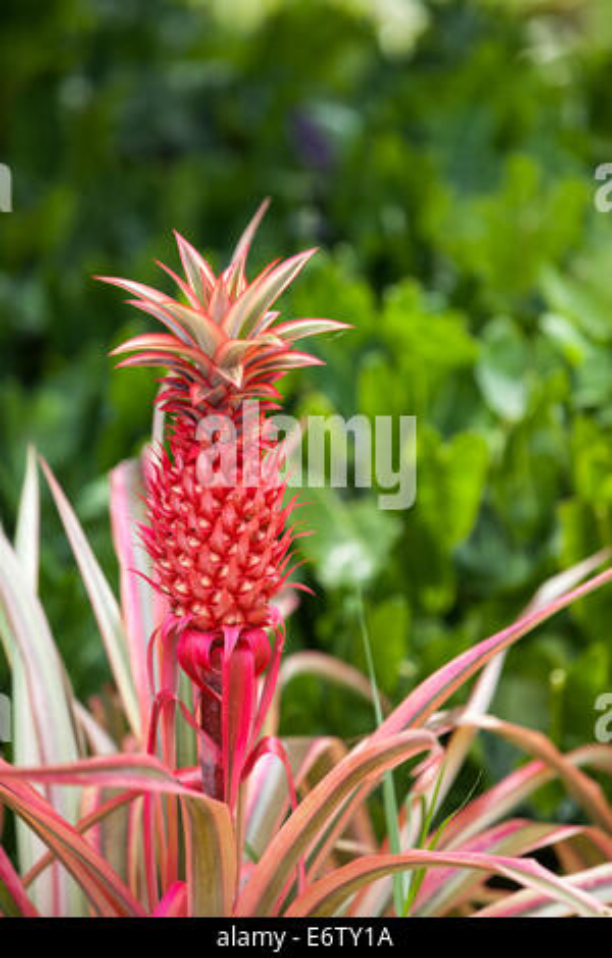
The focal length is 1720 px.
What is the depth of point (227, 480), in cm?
90.8
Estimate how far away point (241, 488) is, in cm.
91.1
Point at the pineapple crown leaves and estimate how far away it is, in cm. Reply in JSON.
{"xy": [221, 325], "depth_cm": 90.0}
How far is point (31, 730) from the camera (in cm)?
113.0
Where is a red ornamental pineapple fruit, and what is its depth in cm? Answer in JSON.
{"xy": [223, 484], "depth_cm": 90.8}
